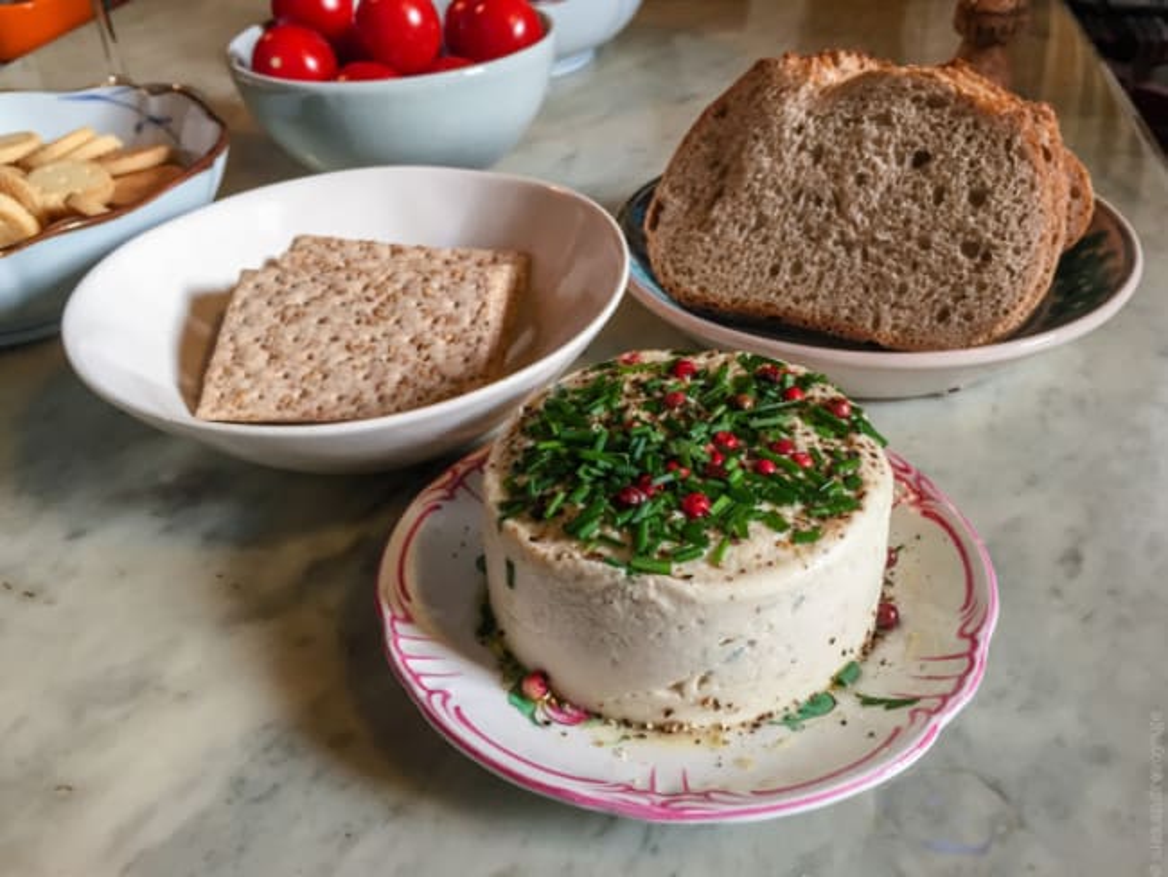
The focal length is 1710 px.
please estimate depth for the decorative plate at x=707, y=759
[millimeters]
452

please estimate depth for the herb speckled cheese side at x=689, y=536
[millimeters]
452

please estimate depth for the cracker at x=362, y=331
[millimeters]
561

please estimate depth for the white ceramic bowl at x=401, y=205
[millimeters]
631

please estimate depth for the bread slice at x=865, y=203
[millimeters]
585

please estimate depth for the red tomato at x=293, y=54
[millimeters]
687

